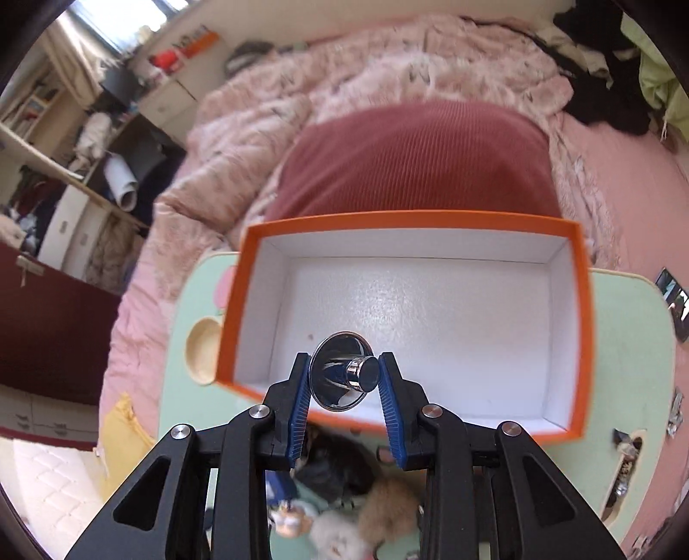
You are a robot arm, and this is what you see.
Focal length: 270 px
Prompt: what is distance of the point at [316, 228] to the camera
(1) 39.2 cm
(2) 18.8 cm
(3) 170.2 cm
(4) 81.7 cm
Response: 2

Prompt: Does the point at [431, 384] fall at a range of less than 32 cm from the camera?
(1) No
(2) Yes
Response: 2

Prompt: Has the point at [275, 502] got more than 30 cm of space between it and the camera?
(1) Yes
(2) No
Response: 2

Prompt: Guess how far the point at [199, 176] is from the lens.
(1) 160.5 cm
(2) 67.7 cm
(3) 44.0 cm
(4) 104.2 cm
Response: 3

